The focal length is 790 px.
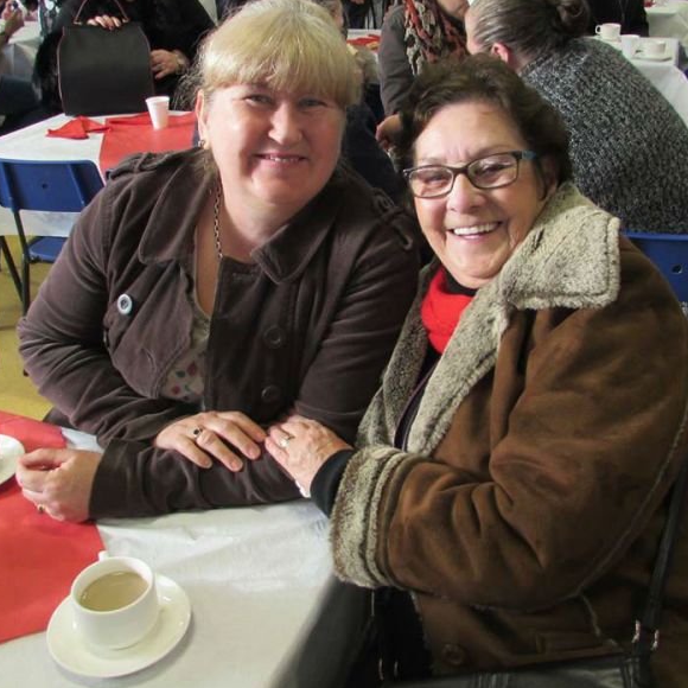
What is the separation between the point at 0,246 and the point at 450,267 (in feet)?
10.1

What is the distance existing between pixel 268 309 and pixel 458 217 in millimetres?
360

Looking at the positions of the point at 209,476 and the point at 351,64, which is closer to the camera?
the point at 209,476

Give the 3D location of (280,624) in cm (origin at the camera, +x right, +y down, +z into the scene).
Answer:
(-7, 31, 89)

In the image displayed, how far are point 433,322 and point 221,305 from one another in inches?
13.9

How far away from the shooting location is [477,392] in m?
1.03

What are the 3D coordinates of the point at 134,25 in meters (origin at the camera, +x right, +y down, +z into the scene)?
(-0.87, -1.32, 3.20)

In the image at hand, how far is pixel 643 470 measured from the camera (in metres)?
0.90

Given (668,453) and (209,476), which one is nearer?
(668,453)

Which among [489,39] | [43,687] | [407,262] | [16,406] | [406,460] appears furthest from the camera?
[16,406]

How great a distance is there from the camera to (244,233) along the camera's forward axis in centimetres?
138

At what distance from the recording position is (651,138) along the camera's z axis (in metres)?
1.87

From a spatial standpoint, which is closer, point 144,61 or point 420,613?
point 420,613

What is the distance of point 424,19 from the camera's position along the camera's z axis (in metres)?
3.14

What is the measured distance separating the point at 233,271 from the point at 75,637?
621 millimetres

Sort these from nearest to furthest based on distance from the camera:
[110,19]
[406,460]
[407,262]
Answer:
[406,460] → [407,262] → [110,19]

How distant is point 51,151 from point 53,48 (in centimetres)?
89

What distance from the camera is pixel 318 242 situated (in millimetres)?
1290

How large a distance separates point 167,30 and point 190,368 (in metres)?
2.55

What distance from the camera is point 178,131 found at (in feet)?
9.38

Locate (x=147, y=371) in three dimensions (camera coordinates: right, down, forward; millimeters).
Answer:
(-336, 47, 1353)

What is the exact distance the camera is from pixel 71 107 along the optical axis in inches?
124

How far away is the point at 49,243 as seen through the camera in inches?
111
